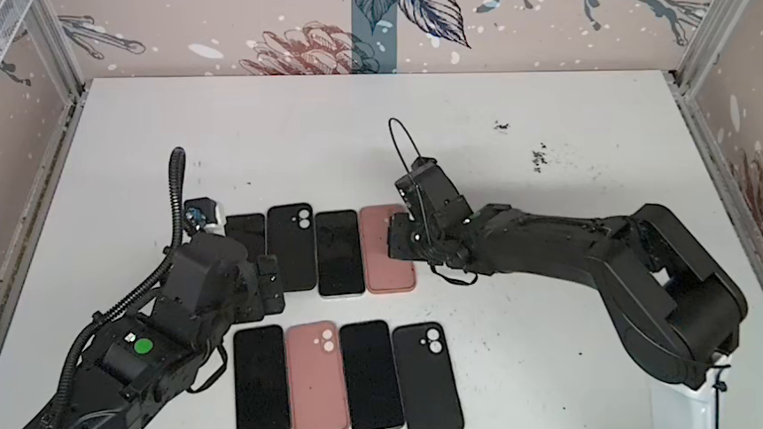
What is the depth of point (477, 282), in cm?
84.1
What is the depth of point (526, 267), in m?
0.682
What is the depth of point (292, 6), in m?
1.171
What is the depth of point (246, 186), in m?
1.094
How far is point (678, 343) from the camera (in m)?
0.517
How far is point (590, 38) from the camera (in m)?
1.238
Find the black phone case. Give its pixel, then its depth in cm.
(428, 386), 86.3 cm
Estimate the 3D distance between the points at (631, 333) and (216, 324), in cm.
38.4
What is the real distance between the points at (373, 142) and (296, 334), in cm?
38.5
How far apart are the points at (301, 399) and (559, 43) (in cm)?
81.5
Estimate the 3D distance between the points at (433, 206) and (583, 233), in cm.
22.7
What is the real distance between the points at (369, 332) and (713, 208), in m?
0.621
